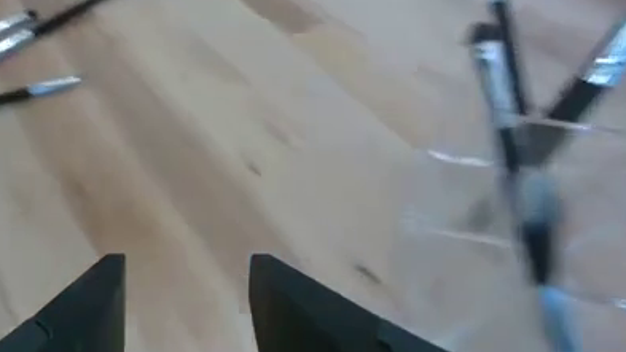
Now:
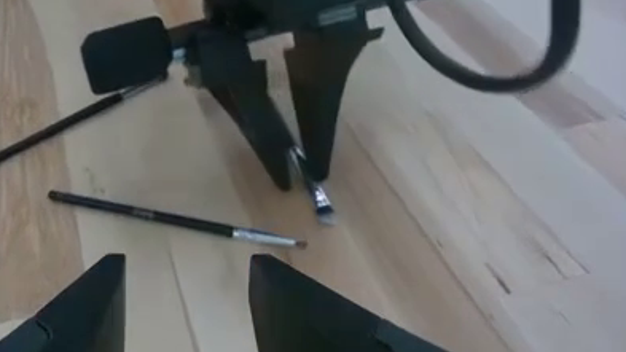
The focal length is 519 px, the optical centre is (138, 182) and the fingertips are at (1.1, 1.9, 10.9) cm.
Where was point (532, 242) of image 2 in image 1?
[270, 128]
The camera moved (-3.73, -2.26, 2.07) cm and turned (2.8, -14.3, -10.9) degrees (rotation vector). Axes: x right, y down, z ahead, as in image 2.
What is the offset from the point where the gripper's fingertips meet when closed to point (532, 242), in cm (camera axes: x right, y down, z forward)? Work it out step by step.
Same point in image 1: (270, 128)
Lens distortion: small
With the camera's turn undone = (270, 128) rotated by (-2.8, 14.3, 10.9) degrees = (426, 191)
Parallax in x = 426 - 532 = -106 px
Pixels from centre = 426 - 138 = 288 px
Depth = (focal length · move right - pixels from centre · move ahead) / parallax = (519 · (-3.73) - 288 · 2.07) / (-106) = (-1935.87 - 596.16) / (-106) = -2532.03 / (-106) = 23.9 cm
Right of the camera ≈ 18.4 cm
Down from the camera ≈ 2.8 cm
Offset = (right, down, depth) - fingertips = (18.4, 2.8, 23.9) - (1.1, 1.9, 10.9) = (17.3, 0.9, 13.0) cm
Between the fingers? no
